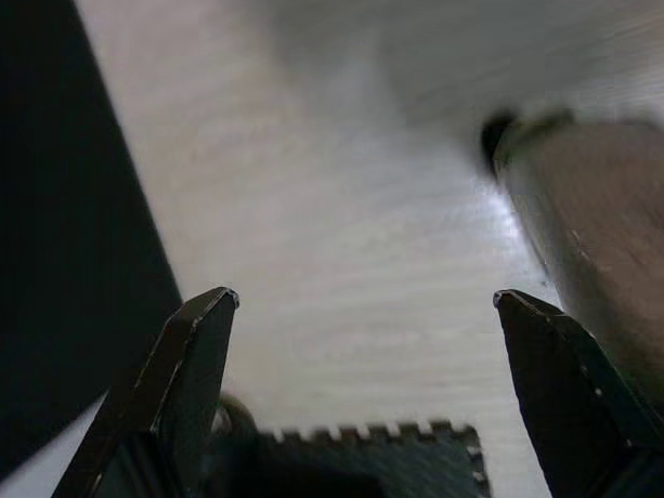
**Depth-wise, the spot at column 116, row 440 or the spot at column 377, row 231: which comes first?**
The spot at column 116, row 440.

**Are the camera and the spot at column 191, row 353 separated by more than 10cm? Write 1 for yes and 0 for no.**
0

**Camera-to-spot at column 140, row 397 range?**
7.0cm.

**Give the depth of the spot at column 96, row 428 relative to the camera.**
6.6cm.

